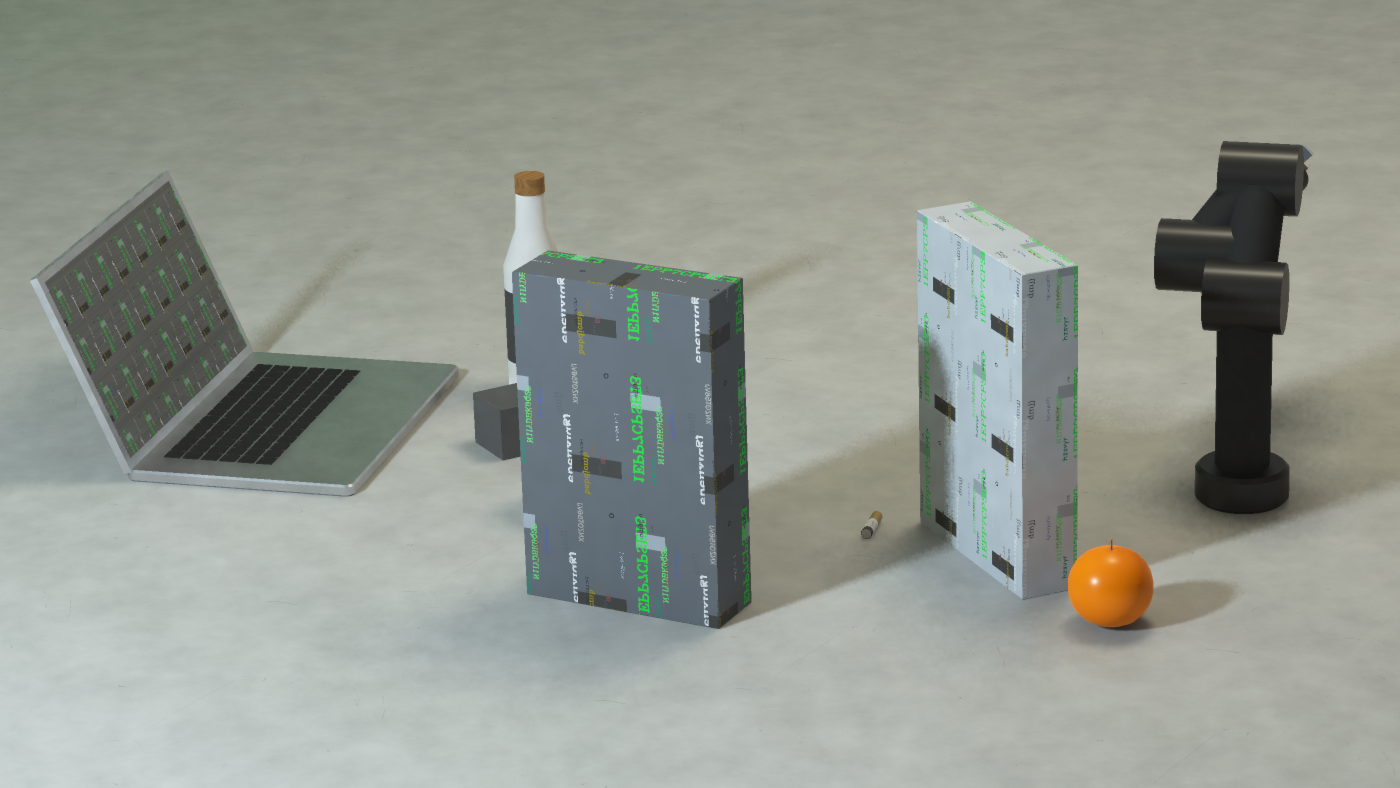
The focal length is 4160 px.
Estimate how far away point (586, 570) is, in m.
3.69
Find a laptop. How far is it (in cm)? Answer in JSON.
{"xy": [206, 371], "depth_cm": 420.9}
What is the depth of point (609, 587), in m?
3.68
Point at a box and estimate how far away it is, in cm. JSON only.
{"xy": [998, 396], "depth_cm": 366.0}
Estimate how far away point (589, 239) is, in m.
4.66
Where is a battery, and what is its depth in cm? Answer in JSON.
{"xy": [871, 524], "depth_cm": 383.2}
